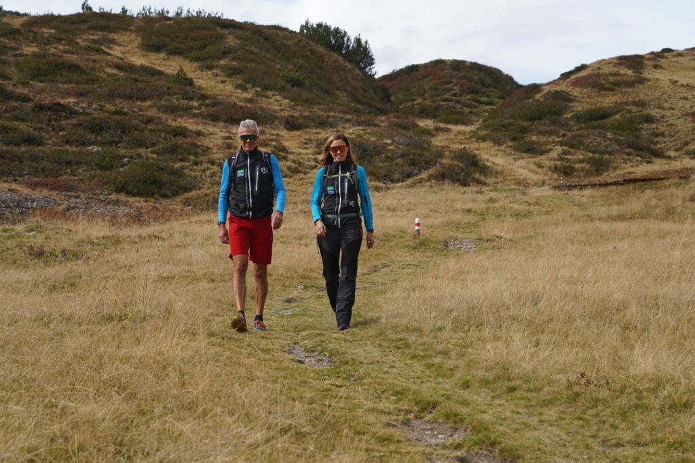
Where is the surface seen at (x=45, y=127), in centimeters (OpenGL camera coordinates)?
(-1473, 509, -2703)

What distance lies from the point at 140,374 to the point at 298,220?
14.4m

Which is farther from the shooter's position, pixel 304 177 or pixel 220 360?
pixel 304 177

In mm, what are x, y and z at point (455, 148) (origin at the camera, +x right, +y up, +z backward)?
(7354, 5660, -37938)

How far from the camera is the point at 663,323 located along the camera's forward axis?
5.79m

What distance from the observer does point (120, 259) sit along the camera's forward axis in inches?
447

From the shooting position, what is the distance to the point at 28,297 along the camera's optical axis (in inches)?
288

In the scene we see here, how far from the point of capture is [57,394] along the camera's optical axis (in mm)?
3684

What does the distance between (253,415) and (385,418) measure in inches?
40.8

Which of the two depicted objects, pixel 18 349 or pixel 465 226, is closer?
pixel 18 349

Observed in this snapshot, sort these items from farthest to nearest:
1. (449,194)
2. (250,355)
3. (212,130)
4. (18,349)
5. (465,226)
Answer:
(212,130), (449,194), (465,226), (250,355), (18,349)

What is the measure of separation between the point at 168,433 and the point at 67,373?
4.25 ft

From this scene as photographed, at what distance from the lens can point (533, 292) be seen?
7555mm

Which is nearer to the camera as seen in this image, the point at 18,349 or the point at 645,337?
the point at 18,349

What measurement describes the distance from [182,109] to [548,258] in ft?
101

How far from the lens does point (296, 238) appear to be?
1546 centimetres

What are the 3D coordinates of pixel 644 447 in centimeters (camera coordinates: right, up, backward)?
(196, -142, -366)

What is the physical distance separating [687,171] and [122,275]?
28077mm

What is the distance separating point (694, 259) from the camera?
945 cm

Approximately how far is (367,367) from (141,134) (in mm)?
26250

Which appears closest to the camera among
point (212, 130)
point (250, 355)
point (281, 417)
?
point (281, 417)

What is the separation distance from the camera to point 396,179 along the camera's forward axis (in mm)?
30000

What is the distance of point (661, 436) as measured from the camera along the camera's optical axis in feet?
12.2
